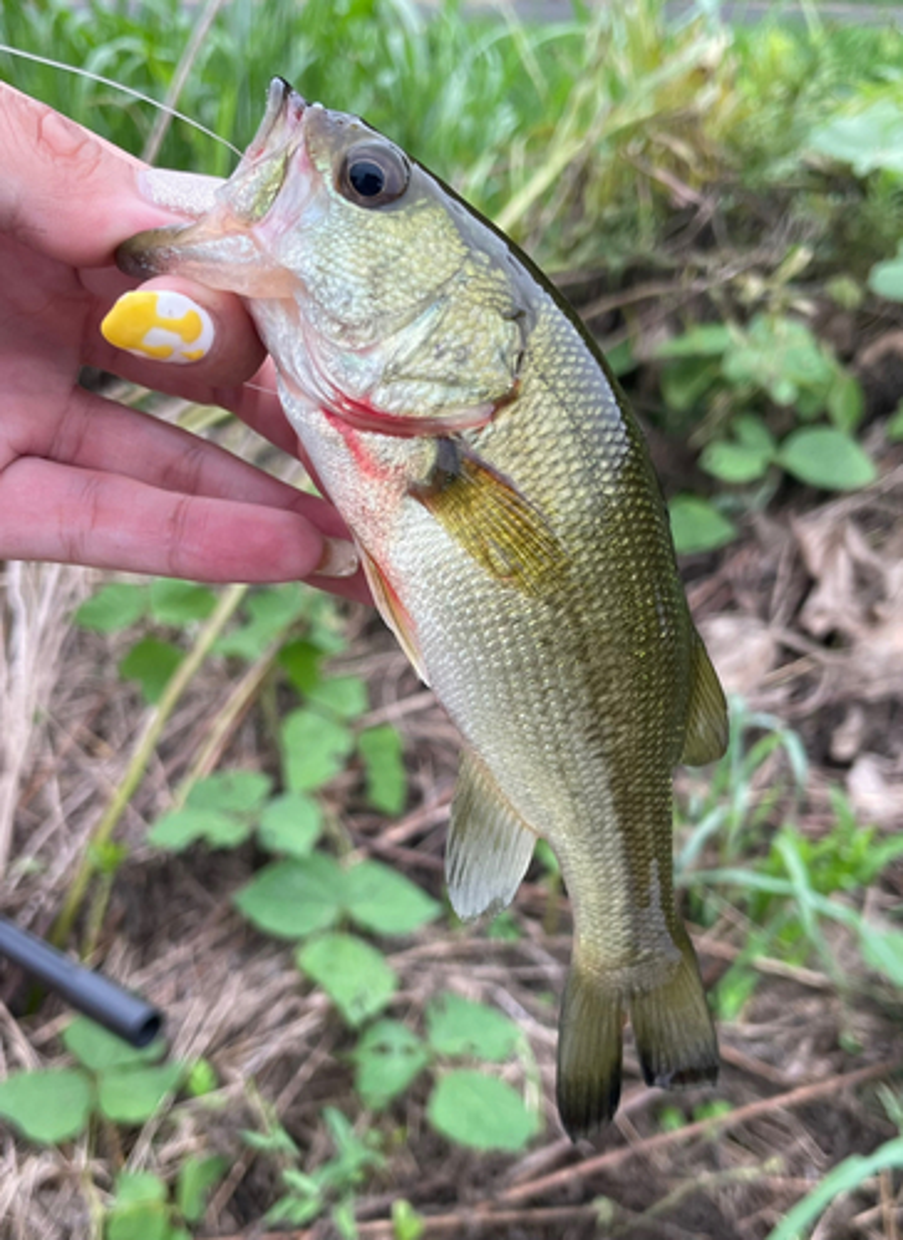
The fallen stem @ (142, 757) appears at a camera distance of 39.4 centimeters.
